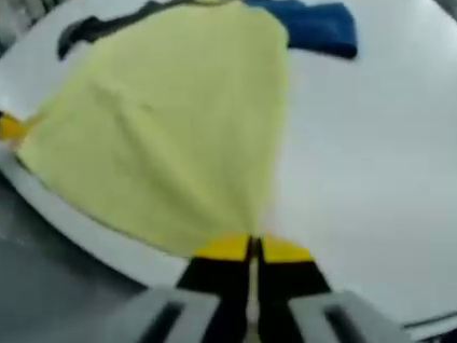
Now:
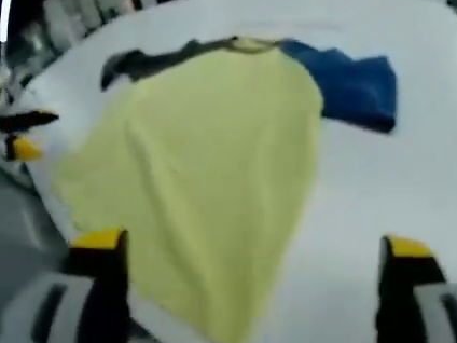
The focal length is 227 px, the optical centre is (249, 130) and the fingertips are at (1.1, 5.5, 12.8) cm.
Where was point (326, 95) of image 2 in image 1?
[290, 30]
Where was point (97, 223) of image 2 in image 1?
[71, 177]
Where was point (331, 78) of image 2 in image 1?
[292, 18]
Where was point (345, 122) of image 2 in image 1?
[310, 51]
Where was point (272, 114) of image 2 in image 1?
[240, 49]
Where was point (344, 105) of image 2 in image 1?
[307, 37]
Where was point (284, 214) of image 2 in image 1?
[266, 127]
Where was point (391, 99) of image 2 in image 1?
[350, 32]
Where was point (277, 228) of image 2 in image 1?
[259, 140]
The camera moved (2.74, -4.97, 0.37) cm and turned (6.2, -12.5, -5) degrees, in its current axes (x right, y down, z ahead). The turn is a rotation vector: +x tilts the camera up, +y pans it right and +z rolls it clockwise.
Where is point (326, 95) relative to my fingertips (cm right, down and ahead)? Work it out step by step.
In image 1: (290, 30)
Lens distortion: too large to triangulate
Depth ≈ 26.1 cm
Right of the camera ≈ 9.2 cm
Down from the camera ≈ -4.2 cm
From the fingertips = (right, down, depth) - fingertips = (9.2, -4.2, 26.1) - (1.1, 5.5, 12.8) = (8.1, -9.7, 13.3) cm
If I closed now, would that point be between the fingertips? no
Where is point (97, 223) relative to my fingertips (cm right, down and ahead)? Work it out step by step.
In image 1: (71, 177)
Lens distortion: too large to triangulate
Depth ≈ 19.5 cm
Right of the camera ≈ -16.9 cm
Down from the camera ≈ 10.4 cm
From the fingertips = (right, down, depth) - fingertips = (-16.9, 10.4, 19.5) - (1.1, 5.5, 12.8) = (-18.0, 4.9, 6.7) cm
If I closed now, would that point be between the fingertips? no
